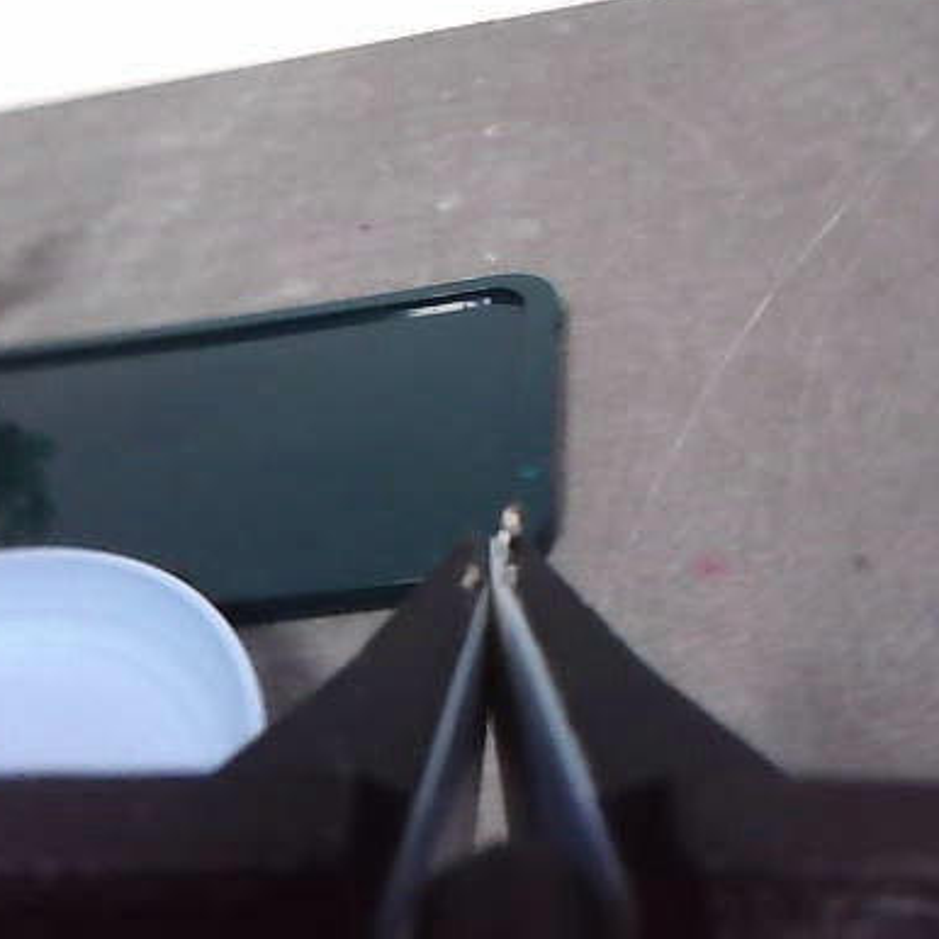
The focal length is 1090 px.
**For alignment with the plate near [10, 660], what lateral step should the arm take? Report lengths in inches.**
5in to the left

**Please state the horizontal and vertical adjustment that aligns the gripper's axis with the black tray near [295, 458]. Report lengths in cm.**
7cm to the left, 9cm down

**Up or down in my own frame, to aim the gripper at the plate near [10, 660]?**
down

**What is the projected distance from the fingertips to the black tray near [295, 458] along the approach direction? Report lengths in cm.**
approximately 22cm

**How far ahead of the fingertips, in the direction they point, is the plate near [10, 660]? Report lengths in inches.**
approximately 6in

